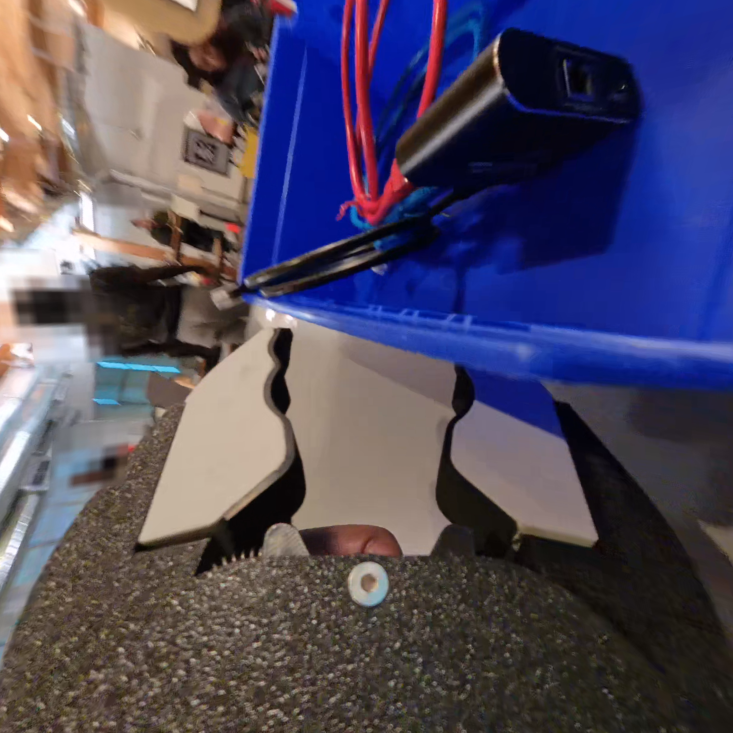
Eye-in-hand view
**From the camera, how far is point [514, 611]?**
48 millimeters

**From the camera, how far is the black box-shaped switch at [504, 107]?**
97 millimeters

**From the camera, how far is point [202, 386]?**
95 millimeters

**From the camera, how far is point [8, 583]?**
5067 millimeters

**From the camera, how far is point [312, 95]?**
250 millimeters

